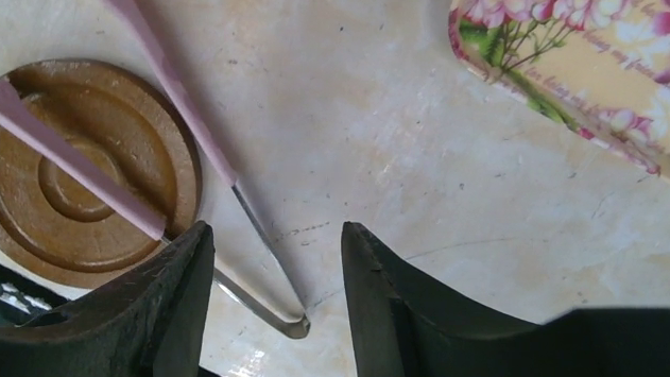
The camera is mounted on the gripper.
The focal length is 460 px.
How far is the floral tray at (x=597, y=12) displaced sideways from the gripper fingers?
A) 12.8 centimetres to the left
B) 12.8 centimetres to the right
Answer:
B
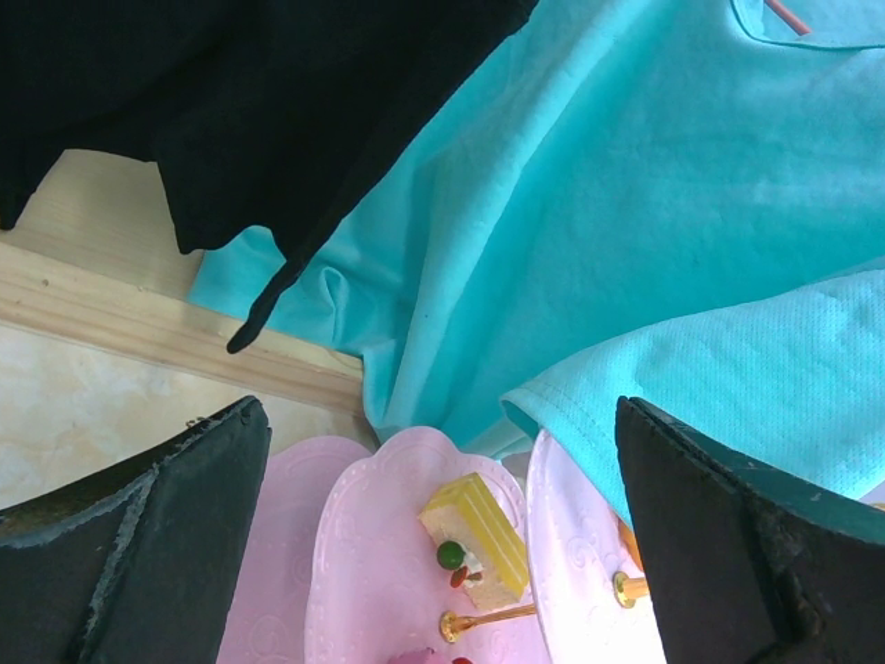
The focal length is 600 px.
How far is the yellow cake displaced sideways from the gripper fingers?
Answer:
1.1 centimetres to the right
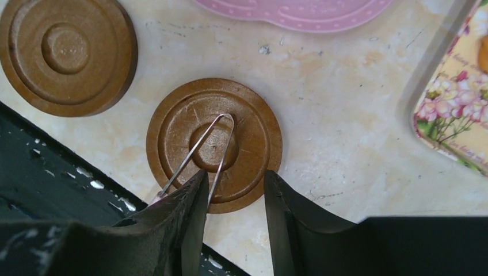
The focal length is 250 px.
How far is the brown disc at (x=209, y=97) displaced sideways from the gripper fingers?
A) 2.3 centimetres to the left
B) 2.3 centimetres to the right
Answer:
A
